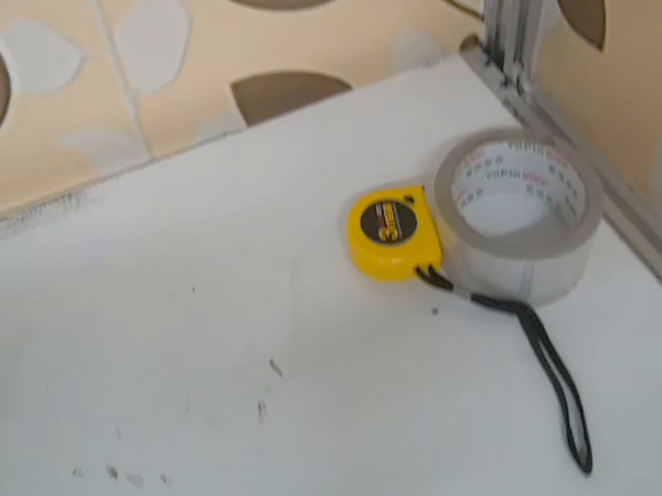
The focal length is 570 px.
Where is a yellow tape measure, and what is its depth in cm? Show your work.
Position in the image: (388, 230)
Edge pixels: (381, 190), (402, 279)
Size in pixels = √((402 - 381)² + (279 - 190)²) = 91 px
True size ≈ 5.3 cm
Distance = focal length × true size / size in pixels = 570 × 5.3 / 91 = 33.2 cm
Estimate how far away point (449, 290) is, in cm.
33.9
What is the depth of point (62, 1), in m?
0.400
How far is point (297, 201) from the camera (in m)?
0.407
